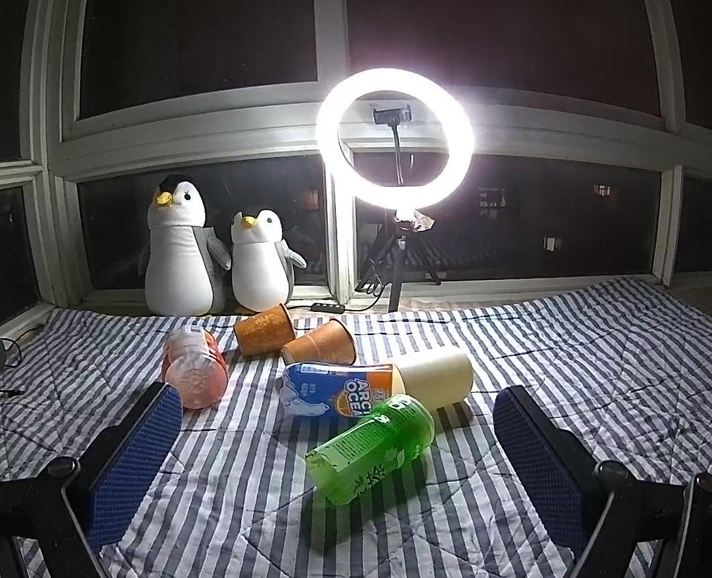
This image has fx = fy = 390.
### i need the depth for the green bottle at column 371, row 447
Give it in centimeters. Round it.
32 cm

### i need the depth for the cream cup at column 436, row 376
Give it in centimeters. Round it.
43 cm

### i need the depth for the blue bottle at column 334, row 388
Give it in centimeters. Round it.
42 cm

### i need the depth for point column 328, row 115
Give it in centimeters. Round it.
60 cm

### i need the depth for the striped quilt at column 553, row 343
Give it in centimeters. Round it.
59 cm

### i need the depth for point column 493, row 24
Give it in centimeters. Round it.
68 cm

### How far off is point column 154, row 399 from whoever took this picture, in centimeters? Round it.
10 cm

